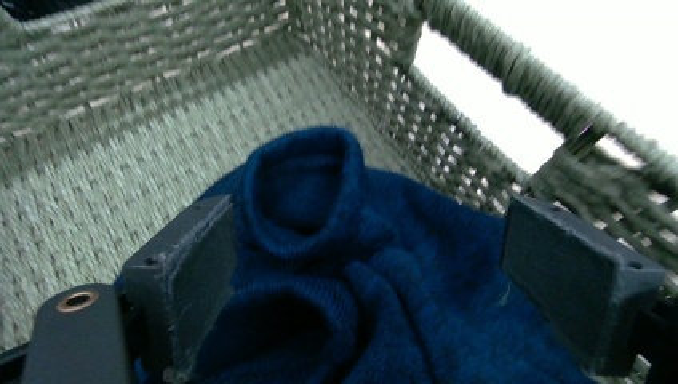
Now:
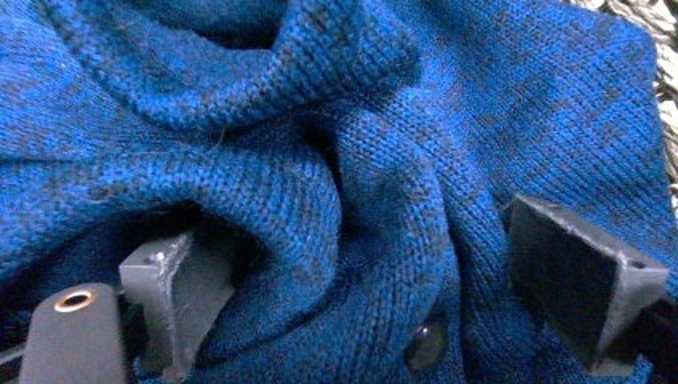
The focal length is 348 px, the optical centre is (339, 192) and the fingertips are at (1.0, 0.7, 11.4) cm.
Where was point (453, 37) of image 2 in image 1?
[434, 232]
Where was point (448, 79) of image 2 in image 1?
[432, 254]
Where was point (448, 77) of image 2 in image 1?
[432, 253]
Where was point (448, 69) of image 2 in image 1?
[432, 249]
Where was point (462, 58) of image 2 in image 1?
[440, 243]
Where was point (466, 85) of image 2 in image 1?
[444, 257]
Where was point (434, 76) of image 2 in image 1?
[422, 251]
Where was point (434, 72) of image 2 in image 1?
[423, 250]
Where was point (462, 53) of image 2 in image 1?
[440, 240]
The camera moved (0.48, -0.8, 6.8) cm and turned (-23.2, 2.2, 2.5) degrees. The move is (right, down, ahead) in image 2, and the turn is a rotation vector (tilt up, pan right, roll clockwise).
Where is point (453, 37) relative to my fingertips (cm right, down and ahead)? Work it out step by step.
In image 1: (434, 232)
Lens distortion: small
With the camera's turn undone = (434, 232) rotated by (23.2, -2.2, -2.5) degrees = (422, 84)
Parallax in y = 84 - 37 = 47 px
Pixels from centre = 84 - 192 = -108 px
Depth = (focal length * move down - pixels from centre * move ahead) / parallax = (348 * (-0.8) - (-108) * 6.8) / 47 = (-278.4 - (-734.4)) / 47 = 456 / 47 = 9.7 cm
Right of the camera = (x - centre x) * depth / focal length = (453 - 339) * 9.7 / 348 = 3.2 cm
Down from the camera = (y - centre y) * depth / focal length = (37 - 192) * 9.7 / 348 = -4.3 cm
Offset = (right, down, depth) - fingertips = (3.2, -4.3, 9.7) - (1.0, 0.7, 11.4) = (2.2, -5.0, -1.7) cm
Is that point where the fingertips would close? no
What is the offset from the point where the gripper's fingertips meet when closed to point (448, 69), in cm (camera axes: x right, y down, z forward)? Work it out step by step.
In image 1: (432, 249)
Lens distortion: small
With the camera's turn undone = (432, 249) rotated by (23.2, -2.2, -2.5) degrees = (419, 102)
Parallax in y = 102 - 69 = 33 px
Pixels from centre = 102 - 192 = -90 px
Depth = (focal length * move down - pixels from centre * move ahead) / parallax = (348 * (-0.8) - (-90) * 6.8) / 33 = (-278.4 - (-612)) / 33 = 333.6 / 33 = 10.1 cm
Right of the camera = (x - centre x) * depth / focal length = (448 - 339) * 10.1 / 348 = 3.2 cm
Down from the camera = (y - centre y) * depth / focal length = (69 - 192) * 10.1 / 348 = -3.6 cm
Offset = (right, down, depth) - fingertips = (3.2, -3.6, 10.1) - (1.0, 0.7, 11.4) = (2.2, -4.3, -1.3) cm
Is that point where the fingertips would close? no
